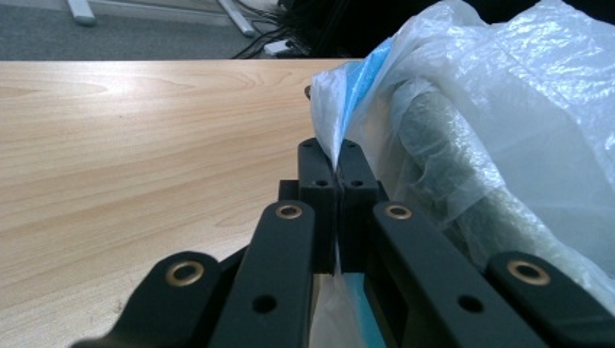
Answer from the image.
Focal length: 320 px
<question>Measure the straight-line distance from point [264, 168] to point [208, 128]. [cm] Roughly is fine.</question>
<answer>Estimated: 7 centimetres.</answer>
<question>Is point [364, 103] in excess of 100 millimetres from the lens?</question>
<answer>yes</answer>
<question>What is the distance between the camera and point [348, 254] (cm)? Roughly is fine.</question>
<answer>Approximately 9 centimetres.</answer>
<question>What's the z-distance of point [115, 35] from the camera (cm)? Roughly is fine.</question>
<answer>About 126 centimetres from the camera.</answer>
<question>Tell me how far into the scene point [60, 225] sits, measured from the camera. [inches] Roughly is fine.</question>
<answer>It's roughly 8 inches from the lens.</answer>
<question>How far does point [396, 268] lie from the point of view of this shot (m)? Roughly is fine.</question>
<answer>Somewhere near 0.06 metres.</answer>
